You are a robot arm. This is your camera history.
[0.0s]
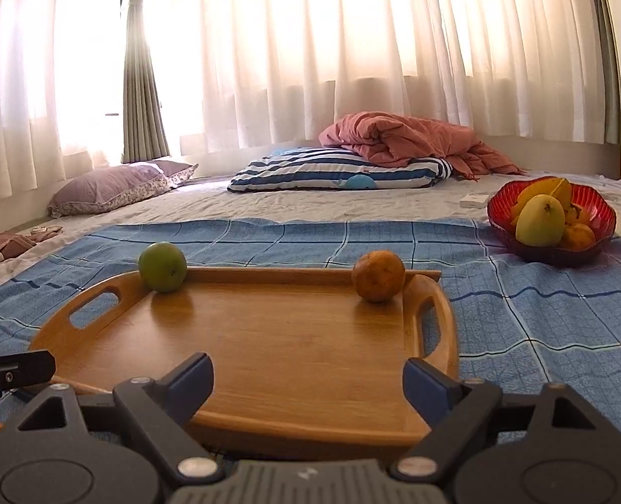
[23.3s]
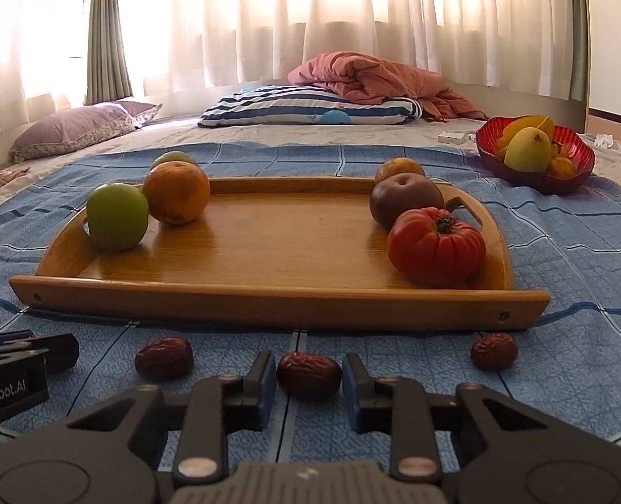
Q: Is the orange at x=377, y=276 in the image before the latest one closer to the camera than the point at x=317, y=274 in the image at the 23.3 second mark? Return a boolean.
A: False
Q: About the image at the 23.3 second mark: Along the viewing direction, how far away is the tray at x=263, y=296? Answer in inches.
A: 8.0 inches
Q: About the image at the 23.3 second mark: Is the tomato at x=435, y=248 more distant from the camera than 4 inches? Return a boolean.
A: True
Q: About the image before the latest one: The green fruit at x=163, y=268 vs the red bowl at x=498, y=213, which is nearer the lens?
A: The green fruit
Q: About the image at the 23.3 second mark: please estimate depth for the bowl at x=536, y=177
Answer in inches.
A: 18.9 inches
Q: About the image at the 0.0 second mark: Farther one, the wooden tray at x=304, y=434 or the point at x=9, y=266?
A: The point at x=9, y=266
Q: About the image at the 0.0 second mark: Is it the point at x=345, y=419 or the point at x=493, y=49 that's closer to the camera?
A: The point at x=345, y=419
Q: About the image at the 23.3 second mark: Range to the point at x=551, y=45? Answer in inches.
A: 51.3 inches
